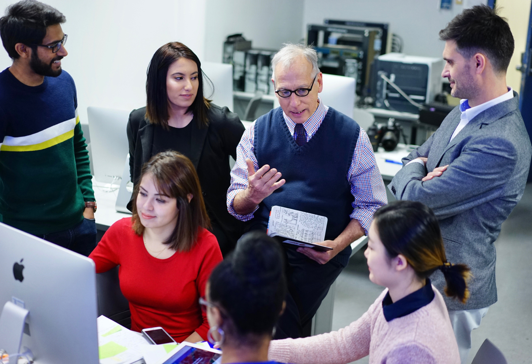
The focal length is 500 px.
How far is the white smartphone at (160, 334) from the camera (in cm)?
150.5
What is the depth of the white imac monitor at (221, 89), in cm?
330.1
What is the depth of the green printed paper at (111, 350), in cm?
145.4
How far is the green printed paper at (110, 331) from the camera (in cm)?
154.8
